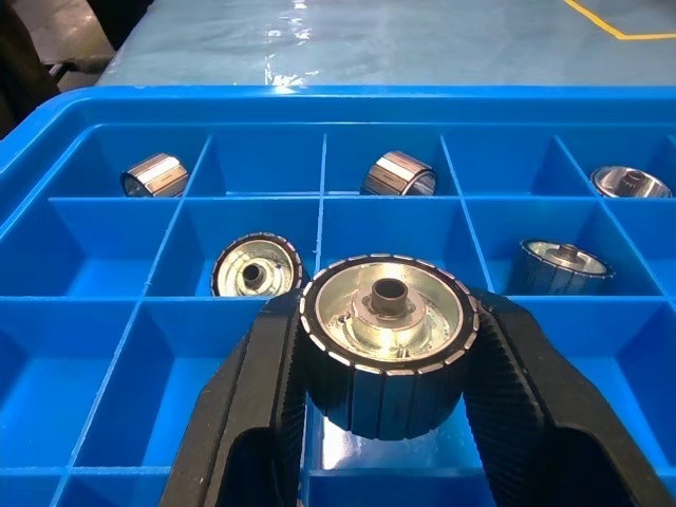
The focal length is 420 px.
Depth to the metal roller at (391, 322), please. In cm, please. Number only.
7.8

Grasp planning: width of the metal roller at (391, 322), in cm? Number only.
3.1

